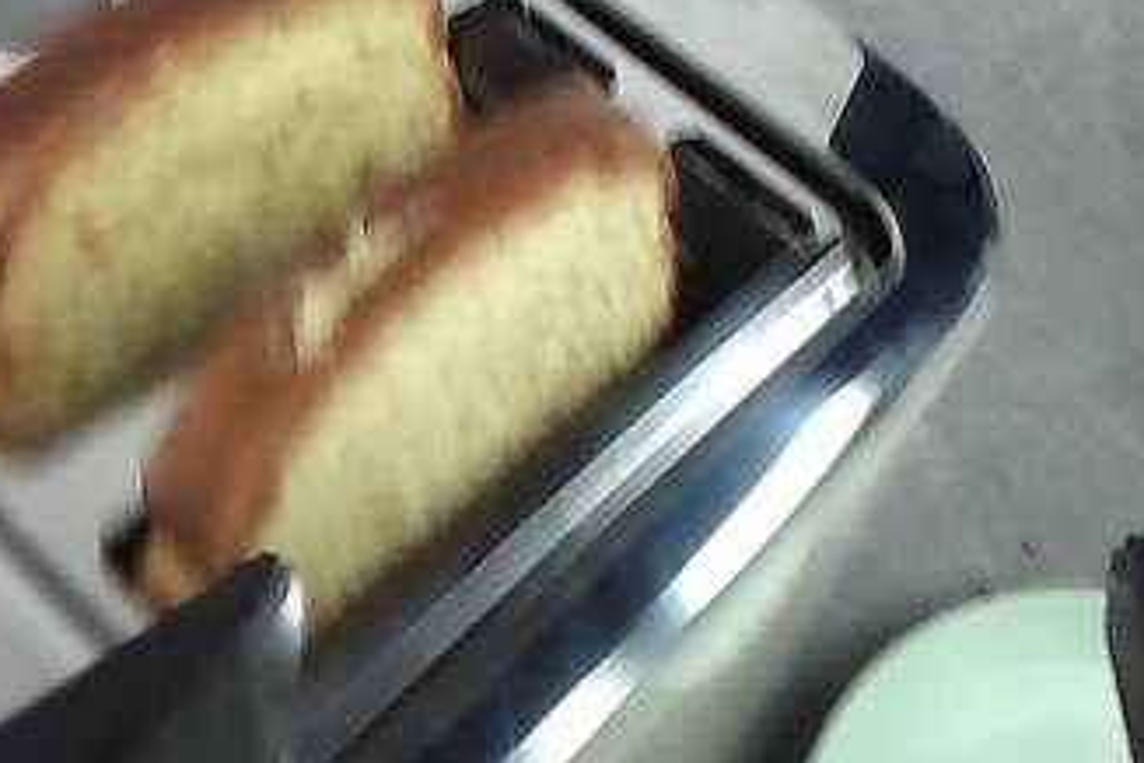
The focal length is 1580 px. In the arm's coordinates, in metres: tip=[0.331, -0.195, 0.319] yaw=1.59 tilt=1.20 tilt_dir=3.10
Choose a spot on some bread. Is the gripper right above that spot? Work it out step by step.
Bread: pixel (103, 204)
Going straight down, the gripper lands: below the image
Gap right in the image ≈ -0.084 m
Gap up in the image ≈ 0.113 m
Image right, in the arm's axes = (cos(yaw), sin(yaw)) = (cos(1.59), sin(1.59)) = (-0.019, 1.000)
Image up, in the arm's axes = (-sin(yaw), cos(yaw)) = (-1.000, -0.019)
Move = gap right · image right + gap up · image up = -0.084 · (-0.019, 1.000) + 0.113 · (-1.000, -0.019) = (-0.111, -0.086) m
Goal = tip + move = (0.331, -0.195) + (-0.111, -0.086) = (0.220, -0.281) m
Distance to move = √((-0.111)² + (-0.086)²) = 0.140 m
Lined up (within 0.02 m)? 0.140 ≥ 0.02, so no
